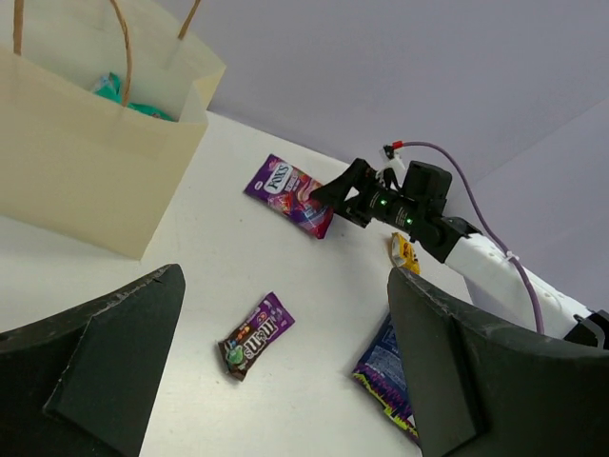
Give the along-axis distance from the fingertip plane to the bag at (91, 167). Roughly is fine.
Something like 20 centimeters.

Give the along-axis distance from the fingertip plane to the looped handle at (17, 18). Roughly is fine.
Something like 23 centimeters.

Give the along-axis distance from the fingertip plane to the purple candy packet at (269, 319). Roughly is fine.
Something like 18 centimeters.

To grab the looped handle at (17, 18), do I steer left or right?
From what I can see, left.

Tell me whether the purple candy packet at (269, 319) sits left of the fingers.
yes

